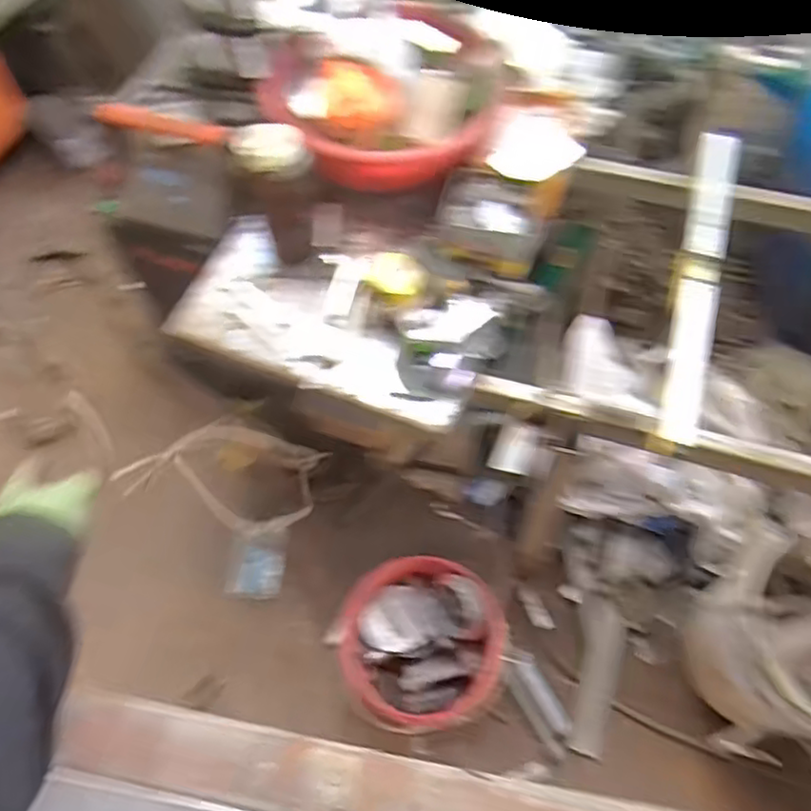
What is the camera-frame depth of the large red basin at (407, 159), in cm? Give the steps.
Edge pixels: (256, 96), (503, 96)
Real size across the line of sight: about 37.4 cm
Apparent size = 503 - 256 = 247 px
Focal length: about 690 px
Distance = focal length * real size / apparent size = 690 * 37.4 / 247 = 104.5 cm
